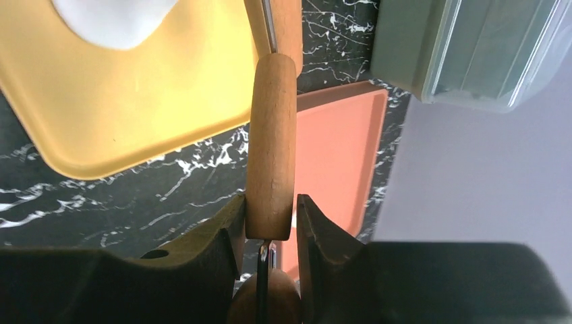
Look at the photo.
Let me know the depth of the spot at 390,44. 43.0 cm
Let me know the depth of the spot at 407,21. 39.6 cm
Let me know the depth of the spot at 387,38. 43.2 cm
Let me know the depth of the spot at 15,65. 20.3 cm
